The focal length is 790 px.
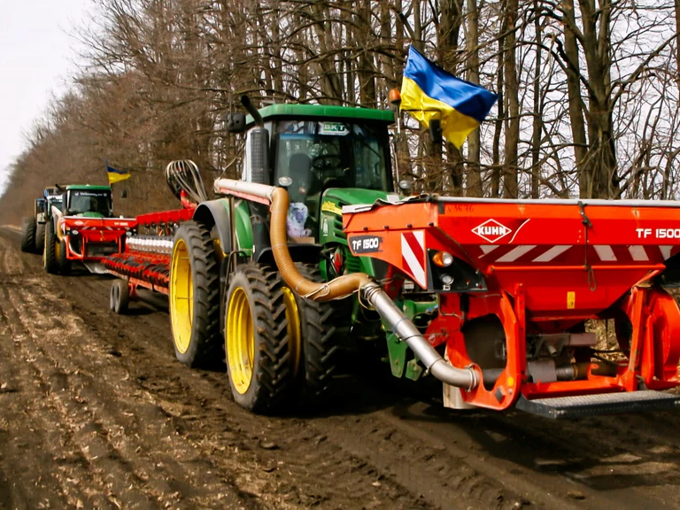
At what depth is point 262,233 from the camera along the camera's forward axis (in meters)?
7.09

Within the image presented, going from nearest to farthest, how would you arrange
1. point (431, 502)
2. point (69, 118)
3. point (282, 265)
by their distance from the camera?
point (431, 502) < point (282, 265) < point (69, 118)

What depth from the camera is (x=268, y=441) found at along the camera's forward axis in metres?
5.77

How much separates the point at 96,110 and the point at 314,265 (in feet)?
87.1

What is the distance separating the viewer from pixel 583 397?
15.0ft

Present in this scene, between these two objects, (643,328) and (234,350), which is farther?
(234,350)

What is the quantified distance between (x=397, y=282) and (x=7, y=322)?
7.44 meters

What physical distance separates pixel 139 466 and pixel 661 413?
408 centimetres

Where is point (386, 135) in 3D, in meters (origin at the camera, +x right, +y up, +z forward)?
(0.45, 1.15, 7.58)

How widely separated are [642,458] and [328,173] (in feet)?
11.9

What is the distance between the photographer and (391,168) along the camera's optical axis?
7584 mm

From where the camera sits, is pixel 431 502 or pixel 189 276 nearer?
pixel 431 502

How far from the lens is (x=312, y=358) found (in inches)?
238

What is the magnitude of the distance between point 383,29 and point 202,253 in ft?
32.0

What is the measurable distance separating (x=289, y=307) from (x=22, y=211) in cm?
7574

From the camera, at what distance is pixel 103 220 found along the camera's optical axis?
17233 mm

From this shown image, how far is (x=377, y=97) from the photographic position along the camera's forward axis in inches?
724

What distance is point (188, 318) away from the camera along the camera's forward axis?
9.10 meters

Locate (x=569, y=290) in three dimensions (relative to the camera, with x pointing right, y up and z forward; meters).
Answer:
(1.45, -0.23, 4.91)

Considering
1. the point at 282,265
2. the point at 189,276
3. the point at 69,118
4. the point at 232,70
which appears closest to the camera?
the point at 282,265

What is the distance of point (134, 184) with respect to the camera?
3309 cm

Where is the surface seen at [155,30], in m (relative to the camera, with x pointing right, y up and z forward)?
(-4.95, 6.02, 21.35)
